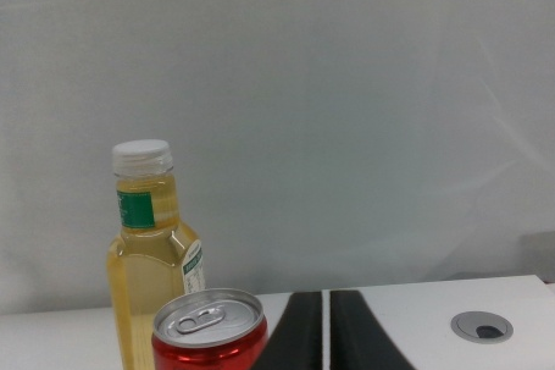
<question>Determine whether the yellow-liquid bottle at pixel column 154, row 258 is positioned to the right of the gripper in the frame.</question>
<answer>Nope.</answer>
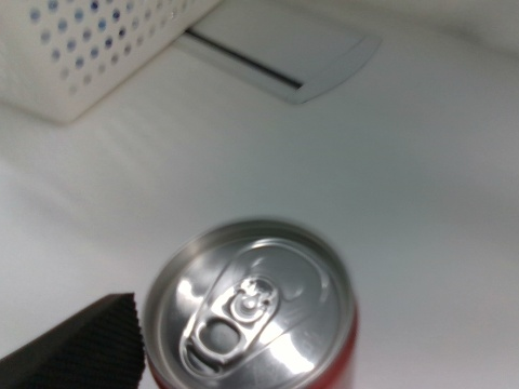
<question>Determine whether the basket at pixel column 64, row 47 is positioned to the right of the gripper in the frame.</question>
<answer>Nope.</answer>
